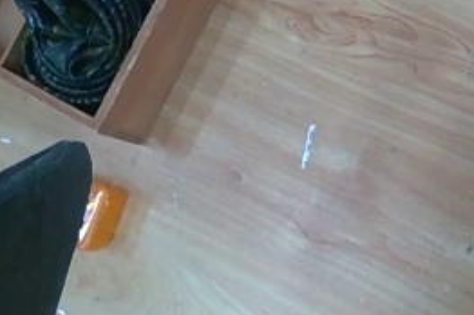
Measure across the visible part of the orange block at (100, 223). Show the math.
Actual size ≈ 4.1 cm
Edge pixels: (93, 251), (111, 185)
Size in the image = √((111 − 93)² + (251 − 185)²) = 68 px
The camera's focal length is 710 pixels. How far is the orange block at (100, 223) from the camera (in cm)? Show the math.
Depth = focal length × actual size / size in the image = 710 × 4.1 / 68 = 42.8 cm
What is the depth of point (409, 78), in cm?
40.1
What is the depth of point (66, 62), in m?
0.397
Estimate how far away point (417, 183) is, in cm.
38.5
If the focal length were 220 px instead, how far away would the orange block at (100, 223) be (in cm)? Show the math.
Depth = focal length × actual size / size in the image = 220 × 4.1 / 68 = 13.3 cm
